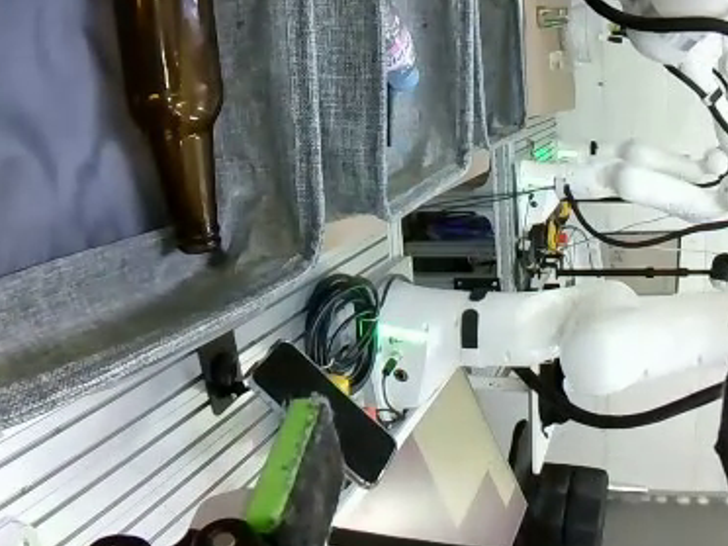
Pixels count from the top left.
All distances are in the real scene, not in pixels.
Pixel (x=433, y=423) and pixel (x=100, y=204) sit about 90.4 cm from each other.
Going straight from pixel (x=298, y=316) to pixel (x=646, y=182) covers 140.2 cm.
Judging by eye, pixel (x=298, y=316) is 87.1 cm from the camera.
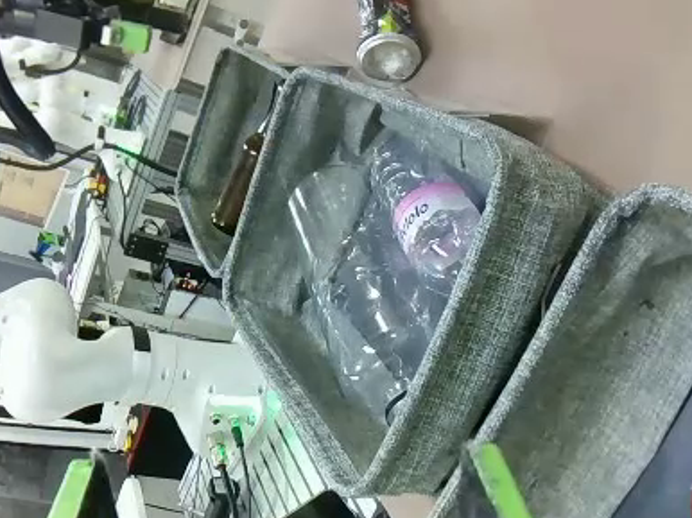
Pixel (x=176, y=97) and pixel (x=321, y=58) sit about 152.7 cm from each other.
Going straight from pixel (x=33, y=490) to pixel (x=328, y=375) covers 317.6 cm.
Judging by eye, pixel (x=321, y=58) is 73.8 cm from the camera.
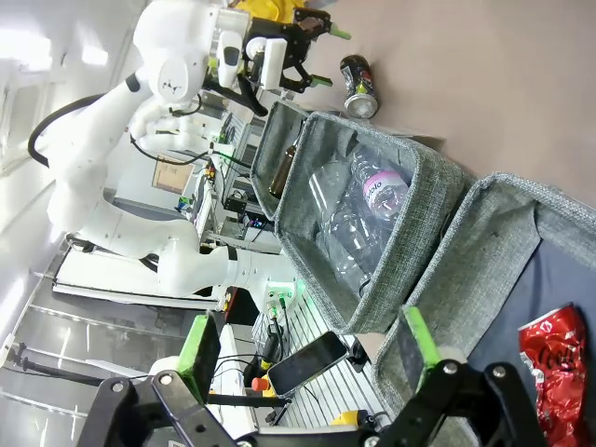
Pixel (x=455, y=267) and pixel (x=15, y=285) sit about 355.4 cm from each other.
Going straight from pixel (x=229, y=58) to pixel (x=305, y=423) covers 81.5 cm.
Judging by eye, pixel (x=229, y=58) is 44.1 cm from the camera.
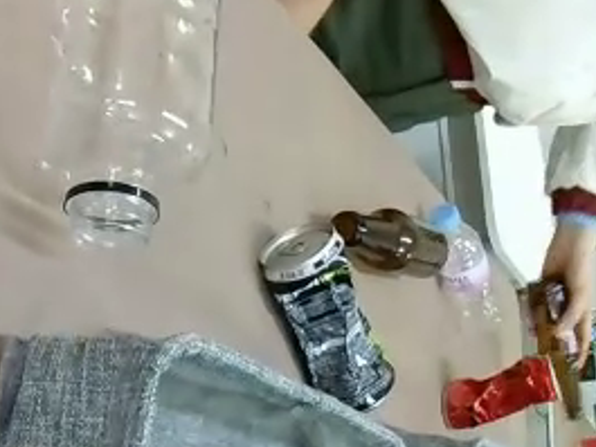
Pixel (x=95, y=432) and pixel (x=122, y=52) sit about 16.4 cm from each other.
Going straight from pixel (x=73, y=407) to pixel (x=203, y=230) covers 20.9 cm.
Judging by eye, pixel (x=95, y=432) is 27.2 cm from the camera.
